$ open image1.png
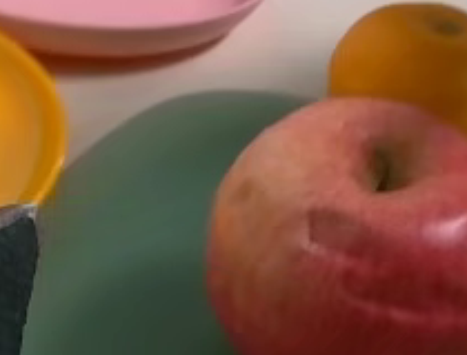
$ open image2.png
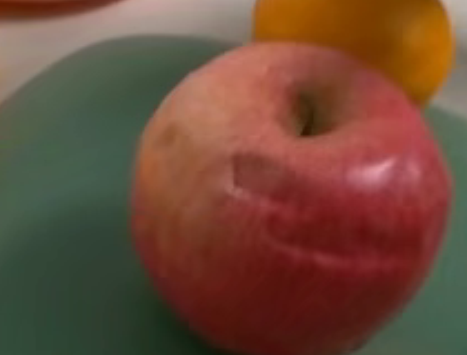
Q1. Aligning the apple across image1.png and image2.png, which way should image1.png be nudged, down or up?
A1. up

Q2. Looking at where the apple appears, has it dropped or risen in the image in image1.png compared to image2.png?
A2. dropped

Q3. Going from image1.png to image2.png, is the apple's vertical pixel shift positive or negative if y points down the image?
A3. negative

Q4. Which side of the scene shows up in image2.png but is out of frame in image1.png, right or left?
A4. right

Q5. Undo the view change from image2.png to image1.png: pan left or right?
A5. right

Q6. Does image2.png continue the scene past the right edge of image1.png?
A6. yes

